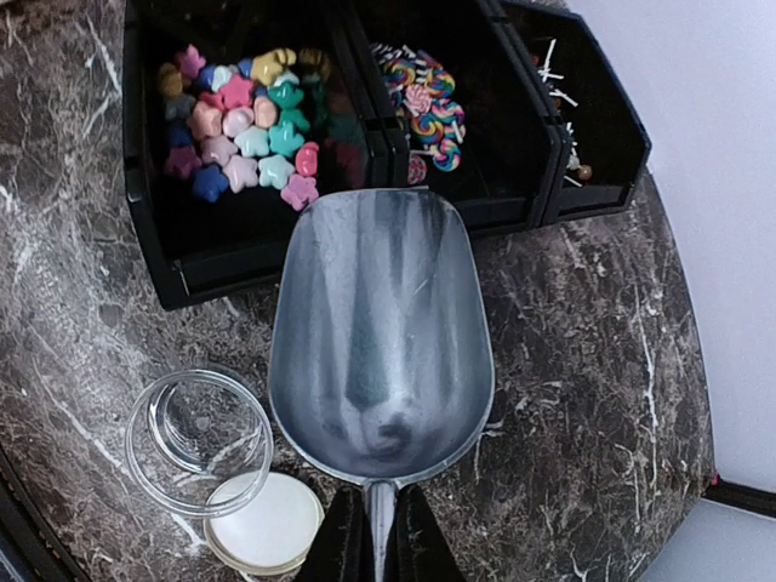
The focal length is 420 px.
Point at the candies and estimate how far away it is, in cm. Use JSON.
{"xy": [243, 133], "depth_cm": 23.5}
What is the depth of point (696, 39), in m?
0.314
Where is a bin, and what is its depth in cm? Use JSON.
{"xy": [206, 273], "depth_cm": 19.0}
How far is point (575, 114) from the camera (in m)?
0.336
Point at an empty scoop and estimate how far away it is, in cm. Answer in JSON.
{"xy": [382, 351], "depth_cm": 11.8}
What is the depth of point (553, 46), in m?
0.325
